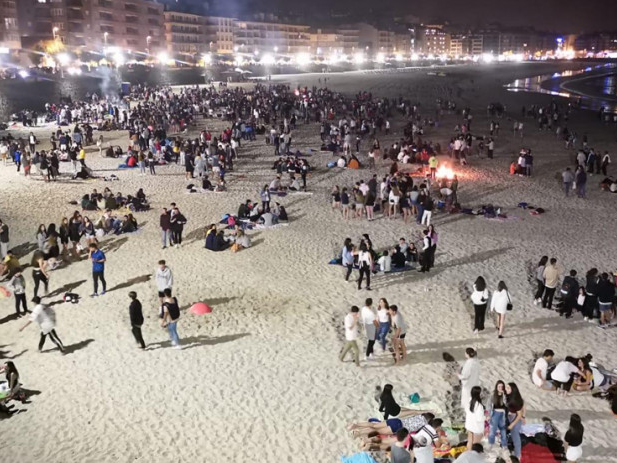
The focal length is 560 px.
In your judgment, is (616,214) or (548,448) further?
(616,214)

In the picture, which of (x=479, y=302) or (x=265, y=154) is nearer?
(x=479, y=302)

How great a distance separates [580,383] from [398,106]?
41.6 m

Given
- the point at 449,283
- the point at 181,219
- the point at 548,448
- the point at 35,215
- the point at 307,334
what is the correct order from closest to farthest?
the point at 548,448, the point at 307,334, the point at 449,283, the point at 181,219, the point at 35,215

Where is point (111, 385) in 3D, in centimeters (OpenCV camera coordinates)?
(-354, 277, 1005)

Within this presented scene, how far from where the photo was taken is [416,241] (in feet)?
55.7

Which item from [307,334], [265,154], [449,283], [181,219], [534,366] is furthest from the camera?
[265,154]

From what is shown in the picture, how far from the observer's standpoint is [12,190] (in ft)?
77.9

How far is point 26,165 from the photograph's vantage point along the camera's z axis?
26010mm

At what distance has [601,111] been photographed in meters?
42.3

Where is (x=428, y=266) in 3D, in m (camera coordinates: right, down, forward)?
(3.19, 0.93, 14.78)

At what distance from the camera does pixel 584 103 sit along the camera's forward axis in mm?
59577

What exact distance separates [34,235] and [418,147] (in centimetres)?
1768

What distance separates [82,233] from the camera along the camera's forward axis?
16718 mm

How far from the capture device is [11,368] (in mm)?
9625

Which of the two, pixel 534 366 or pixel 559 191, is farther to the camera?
pixel 559 191

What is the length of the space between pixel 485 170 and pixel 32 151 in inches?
902

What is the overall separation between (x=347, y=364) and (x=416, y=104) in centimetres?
4449

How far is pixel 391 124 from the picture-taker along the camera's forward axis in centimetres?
4023

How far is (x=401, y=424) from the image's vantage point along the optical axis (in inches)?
328

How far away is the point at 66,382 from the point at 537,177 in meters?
21.2

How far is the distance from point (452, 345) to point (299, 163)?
1454 centimetres

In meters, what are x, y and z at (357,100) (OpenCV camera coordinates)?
(4.49, -12.00, 50.99)
